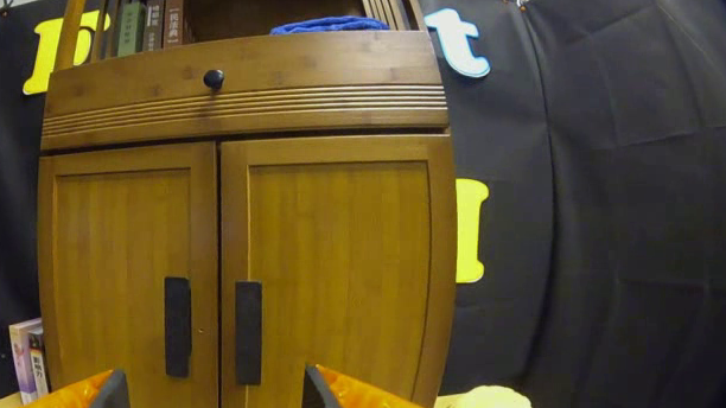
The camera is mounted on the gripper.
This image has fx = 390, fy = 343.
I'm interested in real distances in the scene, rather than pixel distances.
line length the point at (254, 81) to the point at (422, 237) = 0.28 meters.
the point at (375, 324) distance to camera = 0.42 meters.
the point at (254, 81) observed depth = 0.42 meters.
deeper of the point at (242, 187) and the point at (310, 405) = The point at (242, 187).
the point at (260, 51) distance from viewpoint = 0.43 meters.
the point at (422, 237) z-depth = 0.43 meters.
